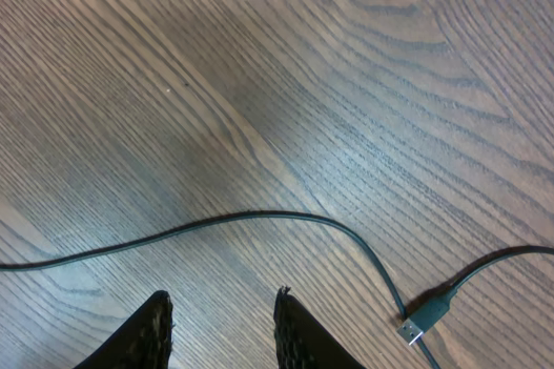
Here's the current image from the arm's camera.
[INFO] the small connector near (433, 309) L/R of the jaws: Right.
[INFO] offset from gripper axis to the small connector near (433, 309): Right 14 cm and down 10 cm.
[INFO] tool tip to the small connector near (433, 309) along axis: 10 cm.
